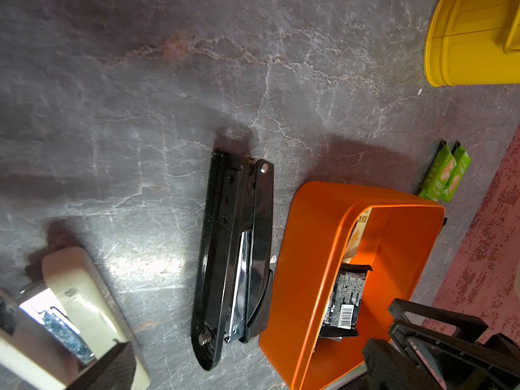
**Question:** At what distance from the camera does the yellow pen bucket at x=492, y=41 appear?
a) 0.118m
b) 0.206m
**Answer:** b) 0.206m

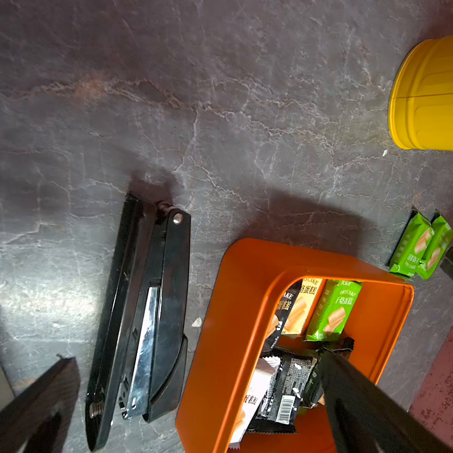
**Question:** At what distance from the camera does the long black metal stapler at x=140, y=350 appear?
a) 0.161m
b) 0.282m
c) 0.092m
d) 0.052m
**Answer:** a) 0.161m

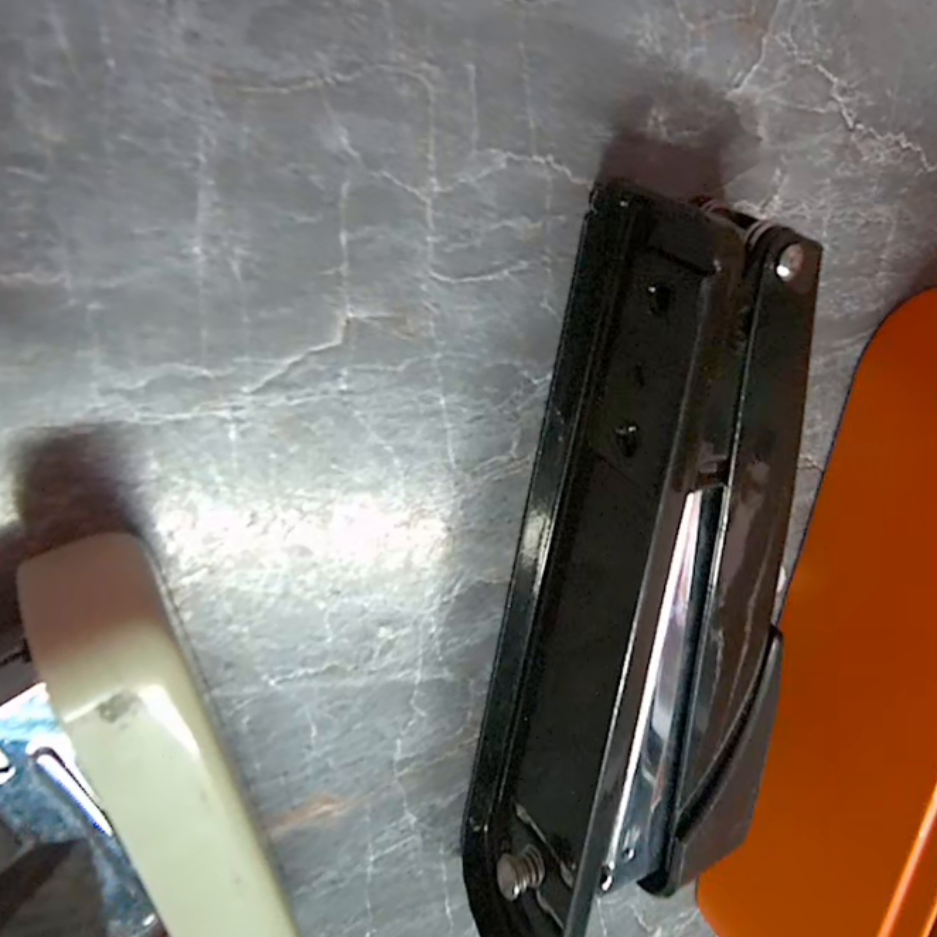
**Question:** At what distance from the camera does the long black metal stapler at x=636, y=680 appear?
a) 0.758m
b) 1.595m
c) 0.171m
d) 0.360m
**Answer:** c) 0.171m

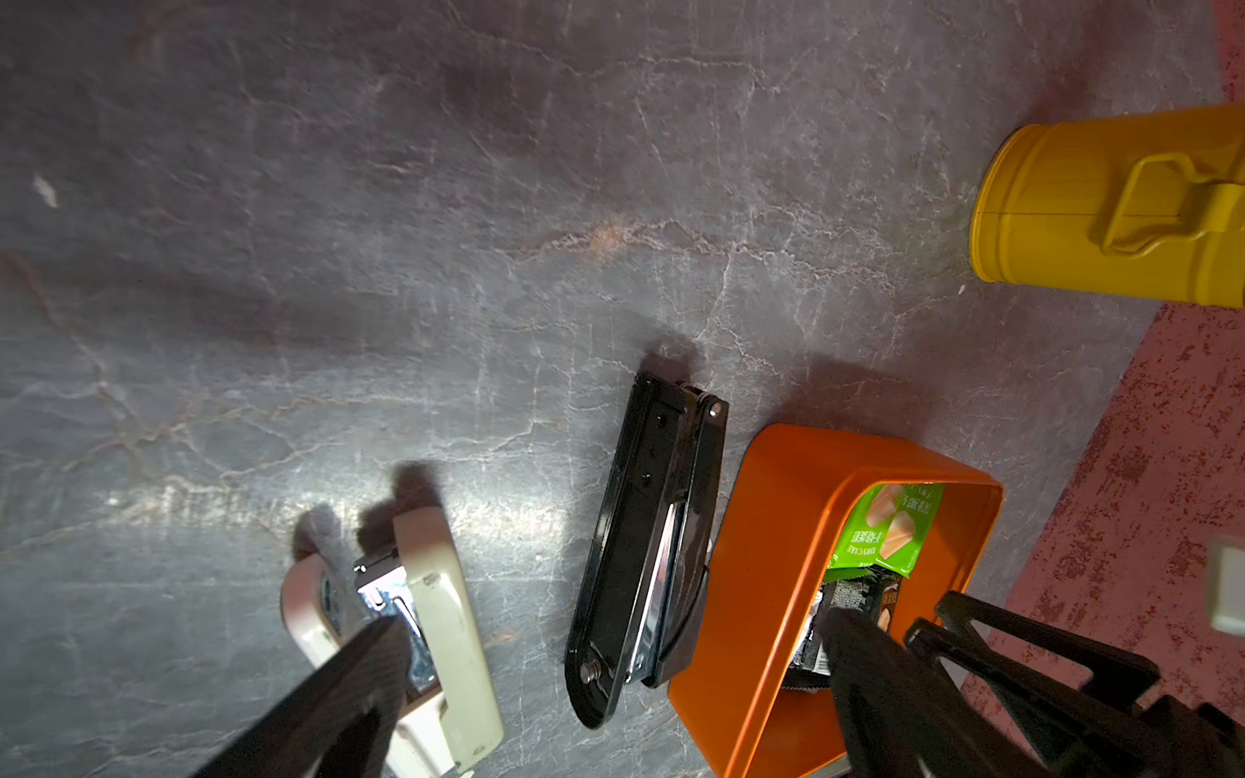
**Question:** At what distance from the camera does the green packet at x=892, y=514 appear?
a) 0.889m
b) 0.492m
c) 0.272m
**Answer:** c) 0.272m

